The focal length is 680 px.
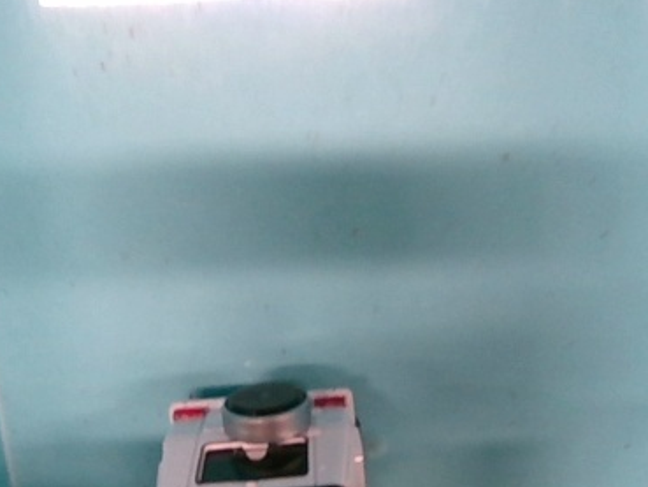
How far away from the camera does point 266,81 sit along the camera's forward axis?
177 millimetres

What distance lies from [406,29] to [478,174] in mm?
42

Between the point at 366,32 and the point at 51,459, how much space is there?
0.15 m

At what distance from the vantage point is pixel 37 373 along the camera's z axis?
193 mm

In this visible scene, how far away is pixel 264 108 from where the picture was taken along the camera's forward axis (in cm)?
17.9

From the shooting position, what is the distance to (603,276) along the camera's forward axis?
0.19 metres

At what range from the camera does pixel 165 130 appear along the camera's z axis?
179mm

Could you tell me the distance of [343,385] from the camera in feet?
0.64

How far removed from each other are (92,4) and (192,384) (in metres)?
0.10

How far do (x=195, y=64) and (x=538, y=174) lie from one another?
94 mm

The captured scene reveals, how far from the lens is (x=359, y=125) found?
7.09 inches

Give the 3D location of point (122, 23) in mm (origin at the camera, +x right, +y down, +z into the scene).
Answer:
(-49, -54, 174)

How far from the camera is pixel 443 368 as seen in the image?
195 millimetres

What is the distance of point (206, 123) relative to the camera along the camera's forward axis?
0.18m

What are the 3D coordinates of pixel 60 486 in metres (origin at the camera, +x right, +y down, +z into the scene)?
(-0.079, 0.073, 0.200)

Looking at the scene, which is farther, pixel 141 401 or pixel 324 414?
pixel 141 401

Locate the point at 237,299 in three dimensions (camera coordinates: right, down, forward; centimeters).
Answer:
(-2.4, 1.6, 18.9)

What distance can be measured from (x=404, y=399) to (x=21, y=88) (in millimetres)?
132

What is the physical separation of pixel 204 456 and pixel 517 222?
0.339 feet
